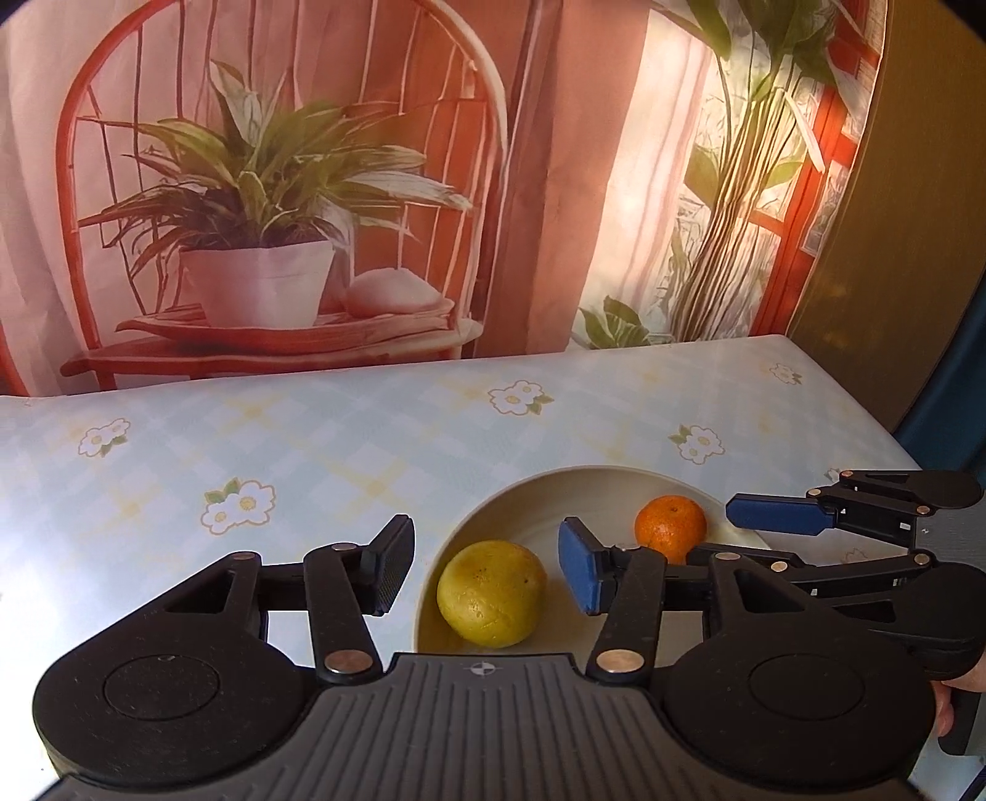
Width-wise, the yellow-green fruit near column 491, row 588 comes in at 0.043 meters.
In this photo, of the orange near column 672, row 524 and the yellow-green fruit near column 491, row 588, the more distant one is the orange.
